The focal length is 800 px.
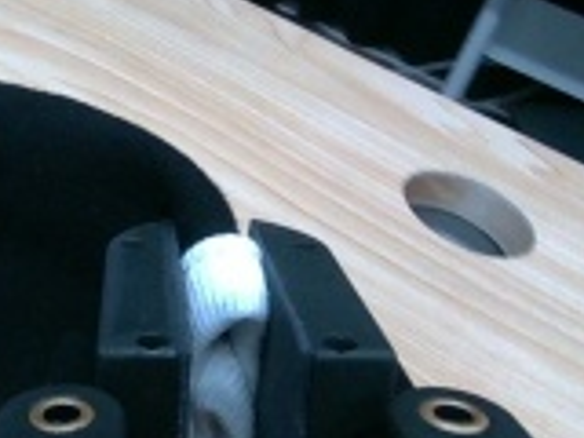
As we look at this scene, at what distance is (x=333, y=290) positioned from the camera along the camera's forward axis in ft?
0.29

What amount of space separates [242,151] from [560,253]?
0.393 ft

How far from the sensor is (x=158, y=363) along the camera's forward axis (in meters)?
0.07

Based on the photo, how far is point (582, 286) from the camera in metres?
0.30

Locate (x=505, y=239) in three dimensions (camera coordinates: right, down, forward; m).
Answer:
(0.076, 0.008, 0.311)

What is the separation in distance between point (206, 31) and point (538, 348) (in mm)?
199

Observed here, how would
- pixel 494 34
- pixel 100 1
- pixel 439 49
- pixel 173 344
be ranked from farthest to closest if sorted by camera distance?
1. pixel 439 49
2. pixel 494 34
3. pixel 100 1
4. pixel 173 344

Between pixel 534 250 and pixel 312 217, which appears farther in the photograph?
pixel 534 250

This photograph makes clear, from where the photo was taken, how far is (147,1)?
37.2cm

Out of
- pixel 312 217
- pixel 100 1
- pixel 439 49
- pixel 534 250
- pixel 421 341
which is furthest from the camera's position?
pixel 439 49

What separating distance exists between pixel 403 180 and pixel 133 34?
131 mm

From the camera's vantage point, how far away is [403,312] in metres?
0.25

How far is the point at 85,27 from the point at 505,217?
0.611ft

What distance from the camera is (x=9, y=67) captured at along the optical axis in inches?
11.32

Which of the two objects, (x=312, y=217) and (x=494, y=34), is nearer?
(x=312, y=217)

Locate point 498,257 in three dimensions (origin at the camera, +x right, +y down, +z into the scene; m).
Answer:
(0.071, 0.014, 0.301)

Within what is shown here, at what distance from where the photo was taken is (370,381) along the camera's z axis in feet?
0.25

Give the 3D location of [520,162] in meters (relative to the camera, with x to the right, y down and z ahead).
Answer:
(0.093, -0.024, 0.357)

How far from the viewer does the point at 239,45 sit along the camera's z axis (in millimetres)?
364

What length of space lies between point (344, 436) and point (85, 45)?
27.5 centimetres

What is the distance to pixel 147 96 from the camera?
304mm

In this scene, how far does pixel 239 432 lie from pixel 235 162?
202mm

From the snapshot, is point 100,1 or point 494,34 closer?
point 100,1
